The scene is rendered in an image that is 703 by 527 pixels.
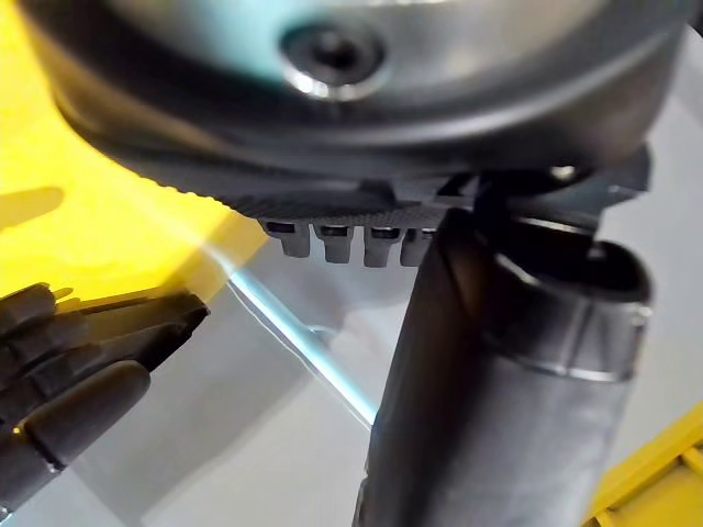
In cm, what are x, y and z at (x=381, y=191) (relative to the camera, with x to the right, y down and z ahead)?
(0.3, -1.7, 6.1)

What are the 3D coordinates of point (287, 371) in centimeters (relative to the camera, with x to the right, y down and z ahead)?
(-14.8, 16.6, 61.1)

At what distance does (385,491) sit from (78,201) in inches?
7.53

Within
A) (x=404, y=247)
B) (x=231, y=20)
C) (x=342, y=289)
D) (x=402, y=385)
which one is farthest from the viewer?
(x=342, y=289)

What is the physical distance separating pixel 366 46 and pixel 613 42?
0.031 meters

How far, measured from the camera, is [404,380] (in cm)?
6.5

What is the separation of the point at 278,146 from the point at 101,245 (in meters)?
0.214

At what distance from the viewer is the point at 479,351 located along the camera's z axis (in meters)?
0.050

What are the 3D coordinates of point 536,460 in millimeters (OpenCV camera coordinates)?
(26, 28, 51)

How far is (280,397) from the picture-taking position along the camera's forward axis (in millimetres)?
616

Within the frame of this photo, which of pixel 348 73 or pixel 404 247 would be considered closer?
pixel 348 73

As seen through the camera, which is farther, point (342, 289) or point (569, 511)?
point (342, 289)

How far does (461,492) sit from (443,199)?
5.2 cm

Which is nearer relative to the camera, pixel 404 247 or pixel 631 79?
pixel 631 79

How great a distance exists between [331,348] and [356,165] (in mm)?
574

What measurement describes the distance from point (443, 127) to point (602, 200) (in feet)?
0.102

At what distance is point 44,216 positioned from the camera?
151 mm

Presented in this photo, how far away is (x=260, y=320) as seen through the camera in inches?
23.82

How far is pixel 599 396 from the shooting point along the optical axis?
48 millimetres

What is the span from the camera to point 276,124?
0.153 feet

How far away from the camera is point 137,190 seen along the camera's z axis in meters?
0.190

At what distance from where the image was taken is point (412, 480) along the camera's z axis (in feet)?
0.202

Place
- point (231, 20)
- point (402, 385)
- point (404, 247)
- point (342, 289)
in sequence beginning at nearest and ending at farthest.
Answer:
point (231, 20), point (402, 385), point (404, 247), point (342, 289)
